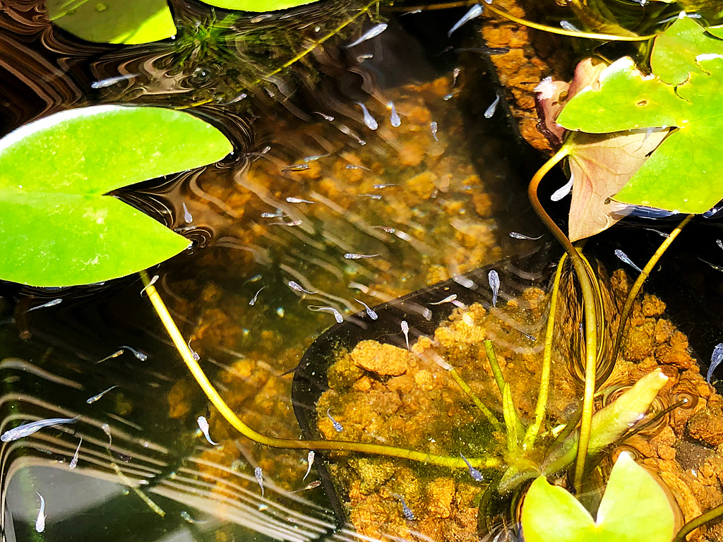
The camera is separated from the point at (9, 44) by 26 cm.
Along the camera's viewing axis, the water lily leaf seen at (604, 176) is 22 cm out.
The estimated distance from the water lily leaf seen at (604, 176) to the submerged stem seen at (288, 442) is 14 cm.
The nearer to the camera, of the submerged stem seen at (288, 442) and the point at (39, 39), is the submerged stem seen at (288, 442).
